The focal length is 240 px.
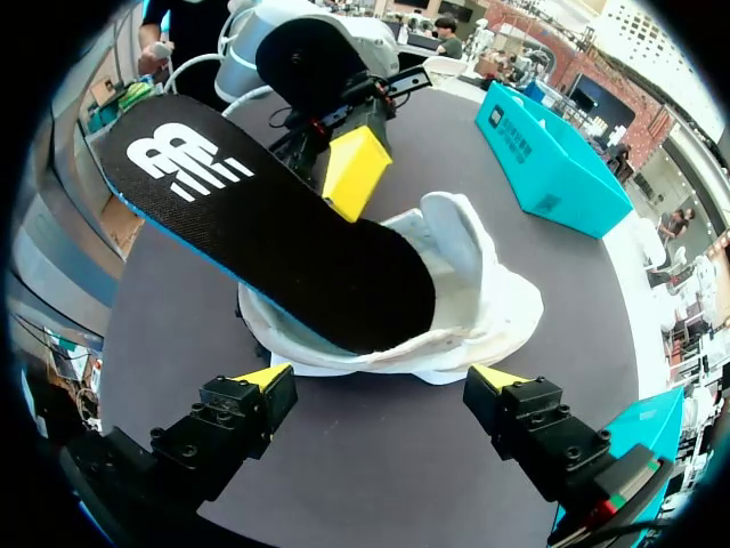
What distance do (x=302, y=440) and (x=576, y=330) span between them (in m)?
0.397

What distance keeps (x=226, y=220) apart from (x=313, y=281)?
45mm

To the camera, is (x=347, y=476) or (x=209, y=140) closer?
(x=209, y=140)

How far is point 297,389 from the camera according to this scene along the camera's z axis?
19.5 cm

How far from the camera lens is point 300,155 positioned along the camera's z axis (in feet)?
0.437

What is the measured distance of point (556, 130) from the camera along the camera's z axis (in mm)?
484

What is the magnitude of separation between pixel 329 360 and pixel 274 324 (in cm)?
3.9

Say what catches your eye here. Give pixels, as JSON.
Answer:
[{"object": "shoe", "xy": [479, 297]}]

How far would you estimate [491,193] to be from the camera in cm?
37.1

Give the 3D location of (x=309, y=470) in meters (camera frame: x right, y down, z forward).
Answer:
(-0.066, 0.173, 0.161)

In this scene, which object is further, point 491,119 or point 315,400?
point 491,119

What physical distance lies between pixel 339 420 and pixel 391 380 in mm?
63

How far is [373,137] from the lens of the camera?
100 millimetres

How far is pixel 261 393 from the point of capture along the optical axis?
7.3 cm

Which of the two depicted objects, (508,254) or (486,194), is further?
(486,194)

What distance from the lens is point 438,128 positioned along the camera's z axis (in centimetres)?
45.3

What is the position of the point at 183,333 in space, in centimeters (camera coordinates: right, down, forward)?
(-21.5, 5.8, 18.9)

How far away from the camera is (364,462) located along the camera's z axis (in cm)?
17.4
